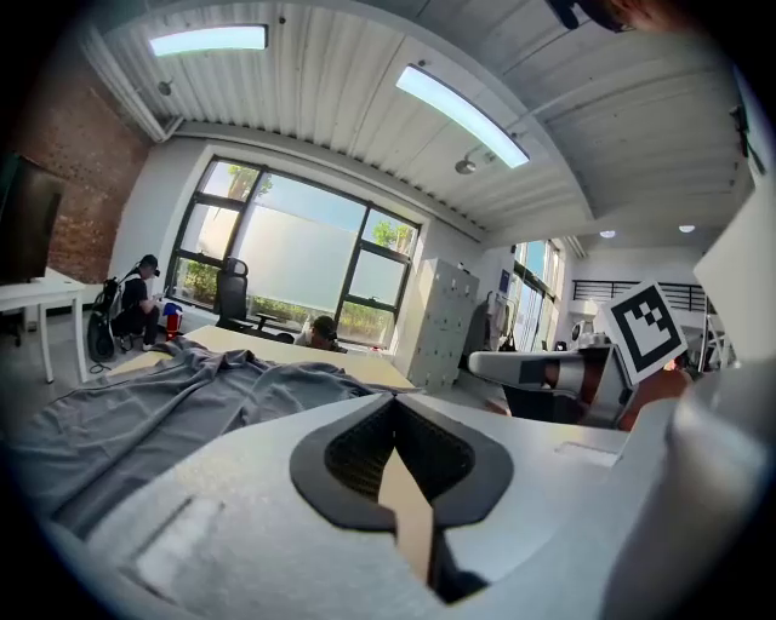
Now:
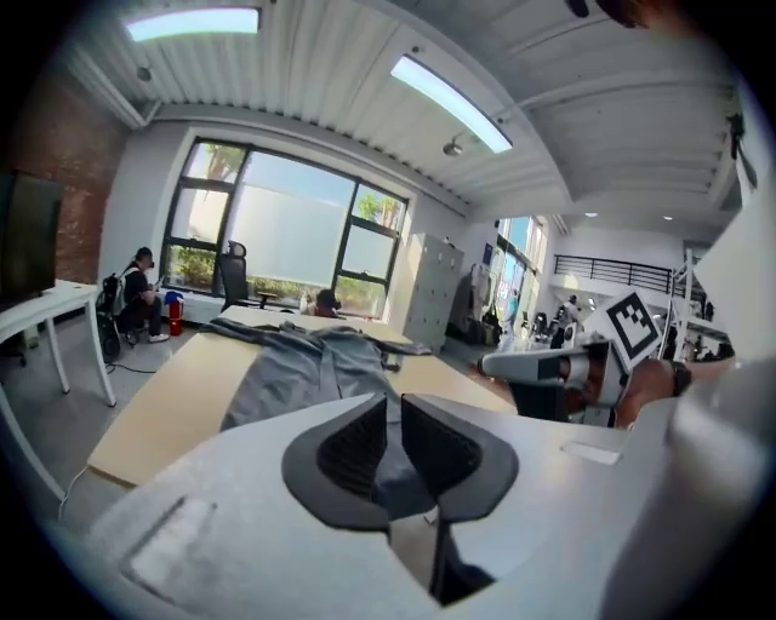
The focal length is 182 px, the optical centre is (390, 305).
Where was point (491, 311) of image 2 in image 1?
[509, 342]
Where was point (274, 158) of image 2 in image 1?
[287, 180]
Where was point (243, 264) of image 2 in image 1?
[244, 283]
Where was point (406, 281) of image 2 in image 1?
[416, 309]
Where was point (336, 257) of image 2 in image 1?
[343, 281]
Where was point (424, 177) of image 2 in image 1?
[437, 201]
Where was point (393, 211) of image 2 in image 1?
[407, 238]
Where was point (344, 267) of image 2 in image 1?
[351, 292]
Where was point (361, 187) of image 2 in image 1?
[373, 211]
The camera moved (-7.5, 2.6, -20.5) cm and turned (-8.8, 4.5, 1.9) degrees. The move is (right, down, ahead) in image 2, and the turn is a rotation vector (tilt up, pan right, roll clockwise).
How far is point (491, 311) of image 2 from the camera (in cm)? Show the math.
Match in image 1: (509, 342)
Lens distortion: too large to triangulate
Estimated depth ≈ 405.5 cm
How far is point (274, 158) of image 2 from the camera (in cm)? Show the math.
Match in image 1: (287, 180)
Lens distortion: too large to triangulate
Estimated depth ≈ 189.2 cm
